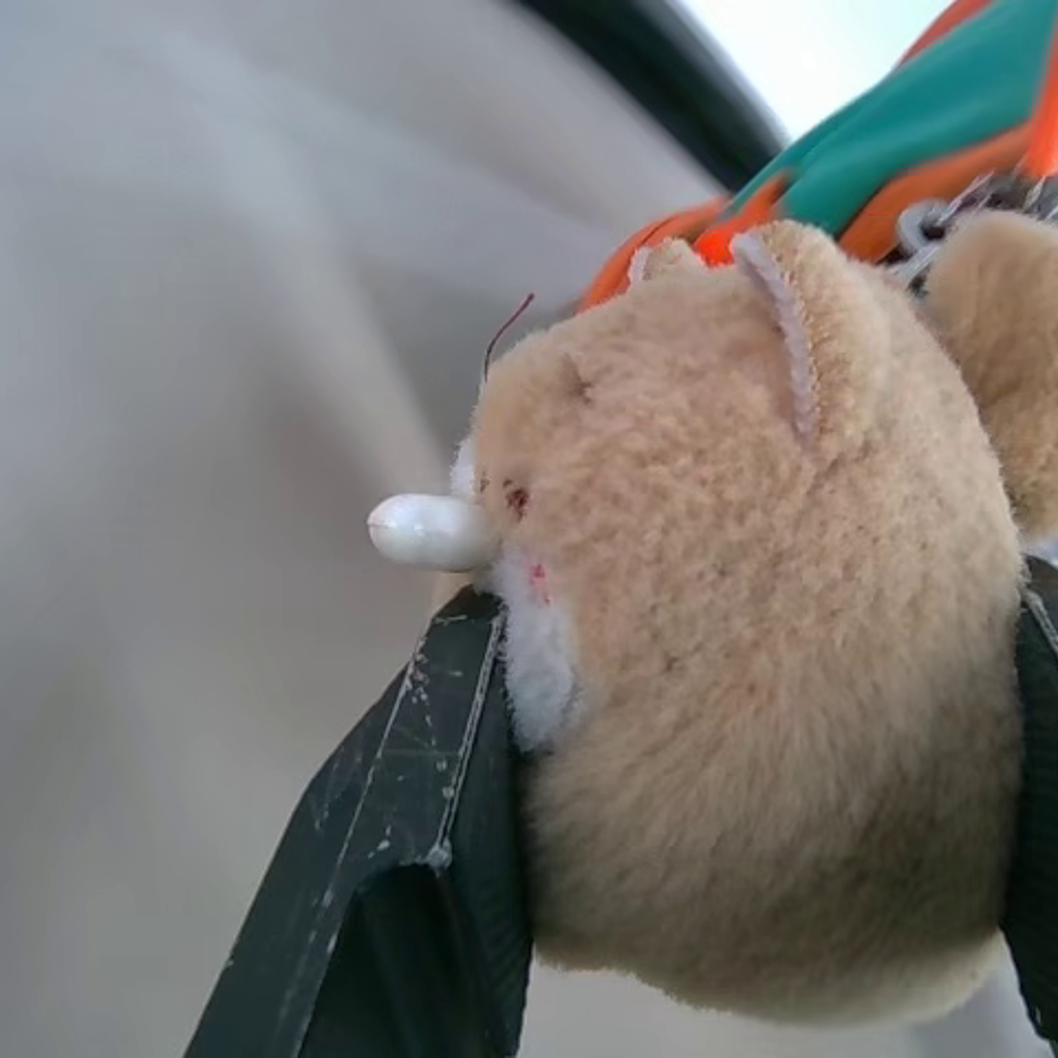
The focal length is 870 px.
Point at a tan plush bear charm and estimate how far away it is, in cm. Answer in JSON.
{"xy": [796, 642], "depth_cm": 7.0}
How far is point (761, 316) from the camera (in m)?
0.080
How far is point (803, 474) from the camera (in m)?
0.072
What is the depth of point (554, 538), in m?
0.076
